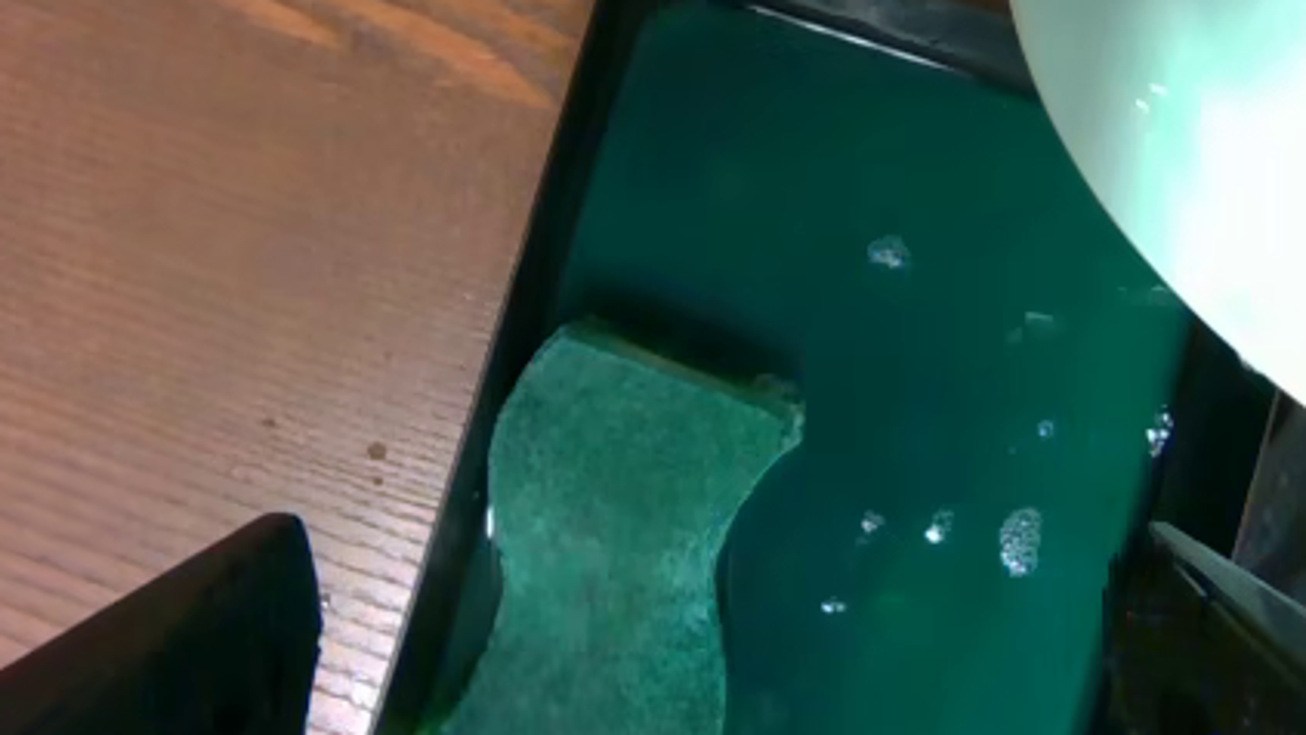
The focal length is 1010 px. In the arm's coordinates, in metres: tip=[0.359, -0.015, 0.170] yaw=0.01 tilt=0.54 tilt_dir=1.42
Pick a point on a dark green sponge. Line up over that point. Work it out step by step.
Dark green sponge: pixel (634, 449)
Where the gripper would land: (649, 406)
Error right in the image ≈ -0.004 m
Error up in the image ≈ -0.010 m
Image right, in the arm's axes = (cos(yaw), sin(yaw)) = (cos(0.01), sin(0.01)) = (1.000, 0.010)
Image up, in the arm's axes = (-sin(yaw), cos(yaw)) = (-0.010, 1.000)
Move = error right × image right + error up × image up = -0.004 × (1.000, 0.010) + (-0.010) × (-0.010, 1.000) = (-0.004, -0.010) m
Goal = tip + move = (0.359, -0.015) + (-0.004, -0.010) = (0.355, -0.025) m
Length of the move = √((-0.004)² + (-0.010)²) = 0.011 m
Lined up before the move (within 0.02 m)? 0.011 < 0.02, so yes
